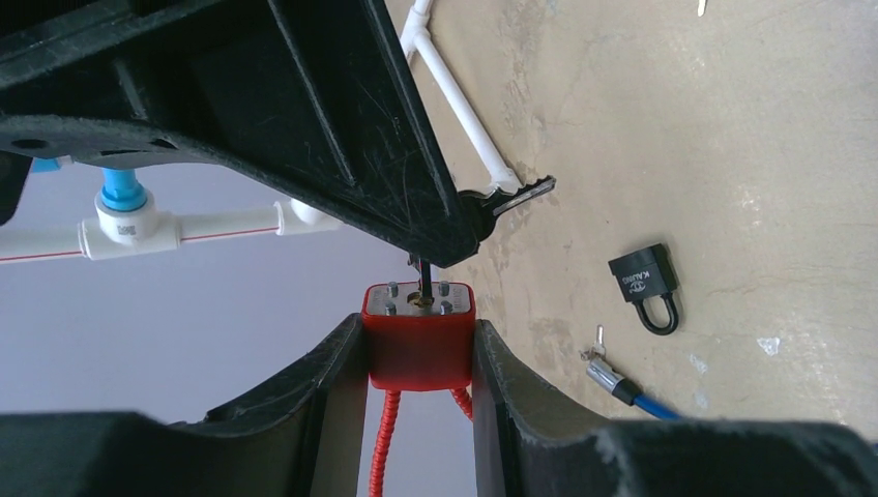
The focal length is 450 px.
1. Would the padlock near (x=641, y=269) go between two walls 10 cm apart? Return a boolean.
True
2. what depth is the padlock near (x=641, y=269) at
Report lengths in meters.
The padlock near (x=641, y=269) sits about 0.437 m away.
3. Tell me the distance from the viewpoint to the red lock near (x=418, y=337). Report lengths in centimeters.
12.6 cm.
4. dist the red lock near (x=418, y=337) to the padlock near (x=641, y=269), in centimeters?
Just about 37.0 cm.
